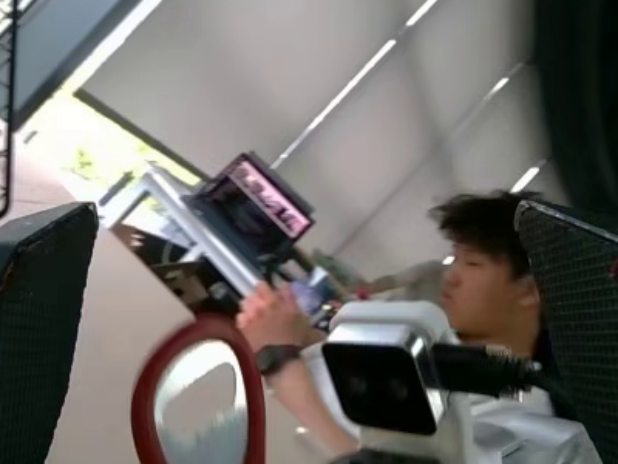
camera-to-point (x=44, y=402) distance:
3.1in.
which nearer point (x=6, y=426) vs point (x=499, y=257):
Point (x=6, y=426).
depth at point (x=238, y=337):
6.7in.
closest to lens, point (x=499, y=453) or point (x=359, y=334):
Point (x=359, y=334).
